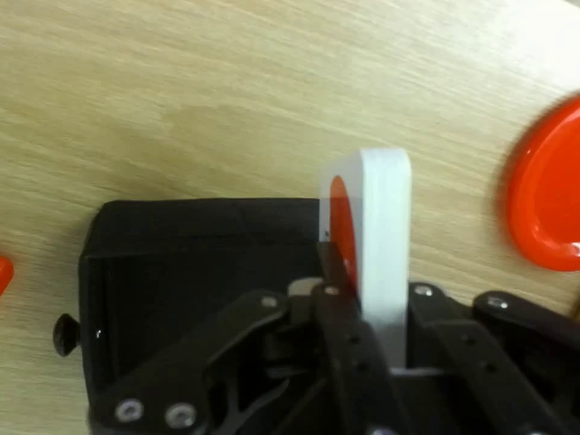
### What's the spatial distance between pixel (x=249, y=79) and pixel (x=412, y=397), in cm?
20.4

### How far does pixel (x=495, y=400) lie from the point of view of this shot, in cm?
7.9

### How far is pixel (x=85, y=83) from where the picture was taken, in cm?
23.2

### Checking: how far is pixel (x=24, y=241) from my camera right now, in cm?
25.7

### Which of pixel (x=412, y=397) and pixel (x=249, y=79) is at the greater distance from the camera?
pixel (x=249, y=79)

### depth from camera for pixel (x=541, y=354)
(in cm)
11.1

